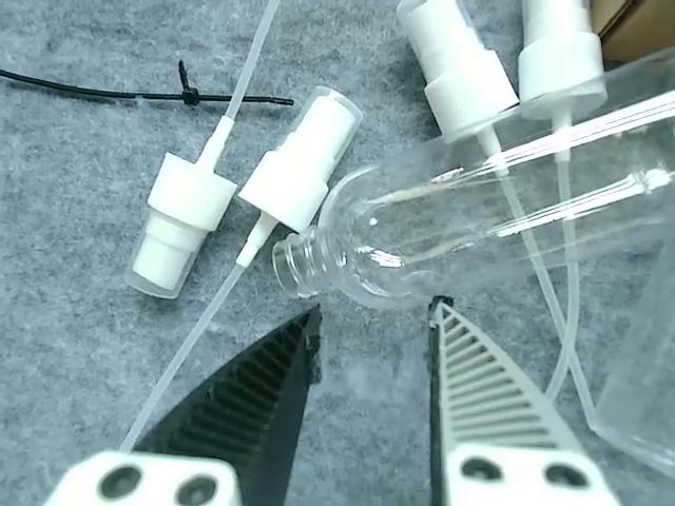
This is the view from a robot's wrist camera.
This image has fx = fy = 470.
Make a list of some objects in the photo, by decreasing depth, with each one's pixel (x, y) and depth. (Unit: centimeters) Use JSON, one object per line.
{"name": "black cable tie", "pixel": [190, 95], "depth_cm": 15.9}
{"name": "clear plastic bottle", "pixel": [636, 408], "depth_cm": 14.4}
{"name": "white spray pump", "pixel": [187, 200], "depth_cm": 14.2}
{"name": "white spray pump", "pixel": [468, 85], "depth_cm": 13.3}
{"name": "white spray pump", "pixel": [561, 66], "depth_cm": 13.2}
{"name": "brown cardboard box", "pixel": [629, 30], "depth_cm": 12.9}

